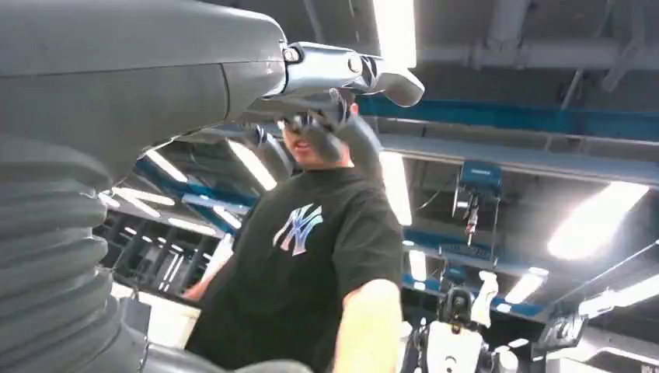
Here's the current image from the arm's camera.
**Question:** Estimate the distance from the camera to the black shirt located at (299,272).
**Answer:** ~65.0 cm.

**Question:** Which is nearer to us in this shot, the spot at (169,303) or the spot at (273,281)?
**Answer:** The spot at (169,303).

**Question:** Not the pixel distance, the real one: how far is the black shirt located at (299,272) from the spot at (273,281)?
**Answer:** ~5.6 cm.

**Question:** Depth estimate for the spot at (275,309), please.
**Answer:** ~64.4 cm.

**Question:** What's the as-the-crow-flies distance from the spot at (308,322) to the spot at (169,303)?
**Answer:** ~24.9 cm.

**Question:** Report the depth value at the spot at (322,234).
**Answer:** ~66.2 cm.

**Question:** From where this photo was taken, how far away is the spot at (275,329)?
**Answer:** ~63.9 cm.

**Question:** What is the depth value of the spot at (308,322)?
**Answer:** ~64.0 cm.

